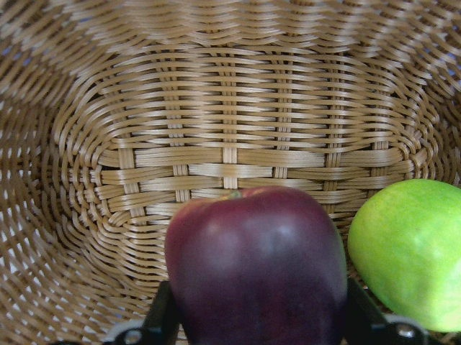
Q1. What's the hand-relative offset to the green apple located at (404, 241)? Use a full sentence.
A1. From the current fingertip position, the green apple located at (404, 241) is reached by moving 0.079 m right, 0.020 m up and 0.019 m forward.

